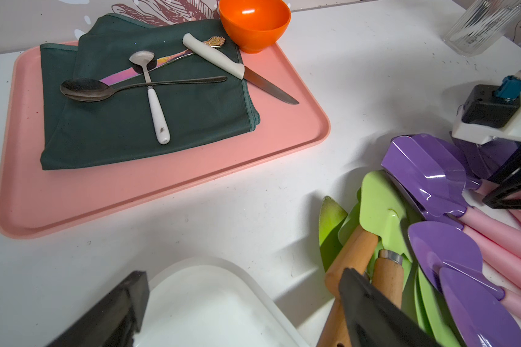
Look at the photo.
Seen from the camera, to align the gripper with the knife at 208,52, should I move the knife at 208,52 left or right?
Right
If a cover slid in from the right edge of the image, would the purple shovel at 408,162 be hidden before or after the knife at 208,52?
Before
